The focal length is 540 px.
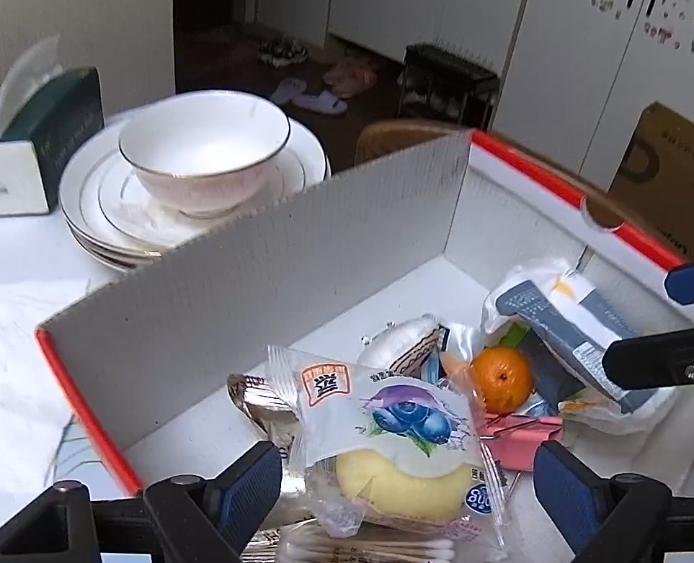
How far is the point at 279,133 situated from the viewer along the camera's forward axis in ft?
1.17

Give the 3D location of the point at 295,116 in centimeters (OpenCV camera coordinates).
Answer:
(-22.0, -67.1, 213.3)

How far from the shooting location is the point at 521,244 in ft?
1.12

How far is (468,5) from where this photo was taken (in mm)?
1852

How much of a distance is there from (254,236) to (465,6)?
1974 mm

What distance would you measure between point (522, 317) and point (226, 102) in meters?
0.27

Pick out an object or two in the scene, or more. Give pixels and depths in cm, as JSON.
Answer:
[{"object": "green tissue box", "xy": [32, 145], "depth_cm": 36.4}, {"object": "blueberry bread packet", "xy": [401, 426], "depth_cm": 19.7}, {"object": "bowl", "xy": [205, 149], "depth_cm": 37.8}]

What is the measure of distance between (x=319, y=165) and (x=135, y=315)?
20.9 centimetres

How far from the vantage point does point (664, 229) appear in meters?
1.49

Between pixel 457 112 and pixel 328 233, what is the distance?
192.9 cm

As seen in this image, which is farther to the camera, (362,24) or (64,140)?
(362,24)

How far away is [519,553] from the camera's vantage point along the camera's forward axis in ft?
0.80

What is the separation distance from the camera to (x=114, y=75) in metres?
1.13

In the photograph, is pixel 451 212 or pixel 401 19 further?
pixel 401 19

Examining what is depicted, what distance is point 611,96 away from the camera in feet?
5.23

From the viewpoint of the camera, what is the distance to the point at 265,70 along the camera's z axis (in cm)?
246.6

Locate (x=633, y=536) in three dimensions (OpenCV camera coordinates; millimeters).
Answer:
(44, 40, 69)

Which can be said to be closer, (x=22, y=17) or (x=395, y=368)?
(x=395, y=368)
